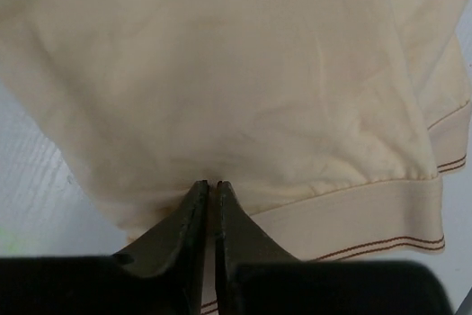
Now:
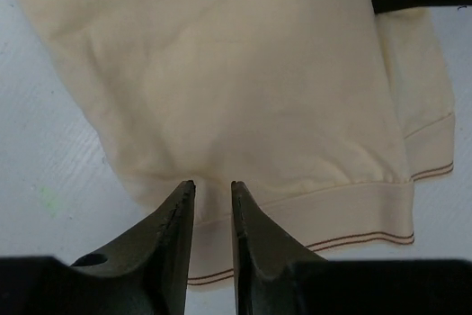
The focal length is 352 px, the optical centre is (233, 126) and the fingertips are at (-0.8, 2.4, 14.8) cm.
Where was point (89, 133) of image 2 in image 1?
[44, 149]
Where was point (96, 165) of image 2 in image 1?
[61, 186]
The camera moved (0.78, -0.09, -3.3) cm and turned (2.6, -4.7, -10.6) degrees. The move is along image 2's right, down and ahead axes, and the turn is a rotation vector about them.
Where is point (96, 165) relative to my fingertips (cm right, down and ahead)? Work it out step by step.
In image 1: (61, 186)
Lens distortion: small
With the camera's turn undone = (61, 186) rotated by (-2.6, 4.7, 10.6) degrees = (85, 171)
Shift in x = 85 - 96 = -11 px
Pixels from centre = 85 - 233 = -148 px
Depth = (focal length · move right - pixels from centre · move ahead) / shift = (352 · 0.78 - (-148) · (-3.3)) / (-11) = (274.56 - 488.4) / (-11) = -213.84 / (-11) = 19.4 cm
Right of the camera = (x - centre x) · depth / focal length = (96 - 233) · 19.4 / 352 = -7.6 cm
Down from the camera = (y - centre y) · depth / focal length = (165 - 126) · 19.4 / 352 = 2.1 cm
Offset = (right, down, depth) - fingertips = (-7.6, 2.1, 19.4) - (-0.8, 2.4, 14.8) = (-6.8, -0.3, 4.6) cm
If I closed now, would that point be between the fingertips? no
